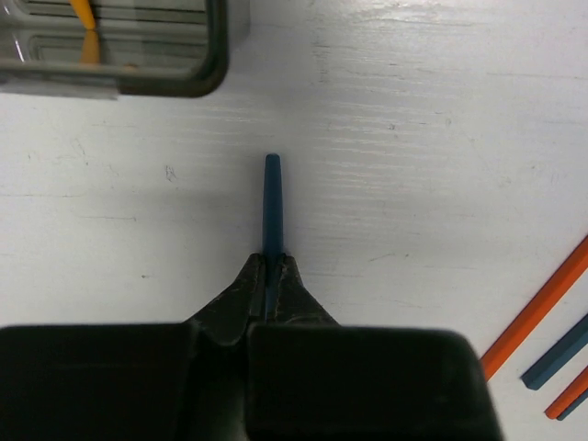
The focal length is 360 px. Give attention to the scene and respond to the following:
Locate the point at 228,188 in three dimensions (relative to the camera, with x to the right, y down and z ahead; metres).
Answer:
(-0.022, -0.013, 0.133)

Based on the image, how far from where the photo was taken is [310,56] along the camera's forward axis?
0.11m

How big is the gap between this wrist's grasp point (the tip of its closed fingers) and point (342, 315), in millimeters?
42

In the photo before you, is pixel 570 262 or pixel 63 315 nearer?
pixel 570 262

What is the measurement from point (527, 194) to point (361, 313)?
82mm

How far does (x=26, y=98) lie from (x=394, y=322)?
0.17m

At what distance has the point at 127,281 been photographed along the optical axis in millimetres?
156

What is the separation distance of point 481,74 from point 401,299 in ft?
0.31

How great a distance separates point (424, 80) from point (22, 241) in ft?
0.54

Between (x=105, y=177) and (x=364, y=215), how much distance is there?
9.7cm

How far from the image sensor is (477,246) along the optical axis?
0.14 metres

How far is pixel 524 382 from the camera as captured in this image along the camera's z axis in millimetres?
183

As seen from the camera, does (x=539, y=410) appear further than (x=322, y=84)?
Yes

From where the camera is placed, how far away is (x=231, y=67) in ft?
0.37

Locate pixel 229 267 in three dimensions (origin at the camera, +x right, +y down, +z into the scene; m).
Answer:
(-0.024, 0.018, 0.152)

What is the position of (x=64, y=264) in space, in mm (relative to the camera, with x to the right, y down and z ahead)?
(-95, 17, 152)

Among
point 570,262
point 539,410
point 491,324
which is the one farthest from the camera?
point 539,410

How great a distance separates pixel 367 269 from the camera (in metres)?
0.15

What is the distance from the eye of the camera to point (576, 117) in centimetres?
11.8

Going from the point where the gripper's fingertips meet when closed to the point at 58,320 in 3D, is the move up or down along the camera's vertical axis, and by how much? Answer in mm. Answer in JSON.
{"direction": "down", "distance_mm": 29}

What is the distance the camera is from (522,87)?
113 mm

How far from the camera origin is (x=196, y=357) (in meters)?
0.04

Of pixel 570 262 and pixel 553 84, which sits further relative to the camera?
pixel 570 262

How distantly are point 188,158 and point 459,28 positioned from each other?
0.10 m

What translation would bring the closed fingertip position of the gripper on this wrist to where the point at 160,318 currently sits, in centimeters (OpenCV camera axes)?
(-5.4, 2.7, 1.8)

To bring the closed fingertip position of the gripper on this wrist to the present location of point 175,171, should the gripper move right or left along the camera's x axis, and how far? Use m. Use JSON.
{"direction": "left", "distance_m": 0.035}

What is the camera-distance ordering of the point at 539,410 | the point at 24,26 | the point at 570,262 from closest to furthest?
the point at 24,26, the point at 570,262, the point at 539,410
